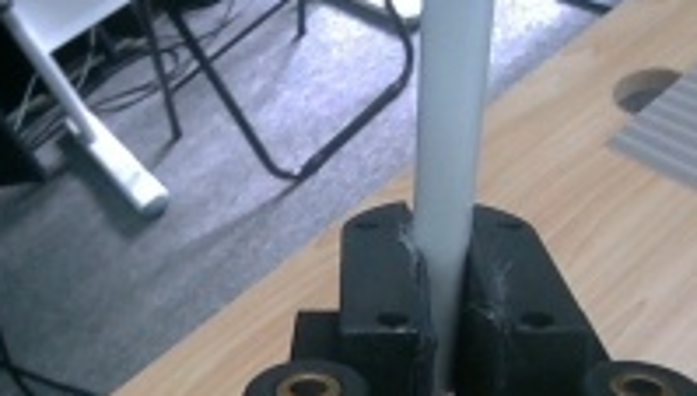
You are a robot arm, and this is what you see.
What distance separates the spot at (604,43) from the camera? 561 millimeters.
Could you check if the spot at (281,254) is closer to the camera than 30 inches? No.
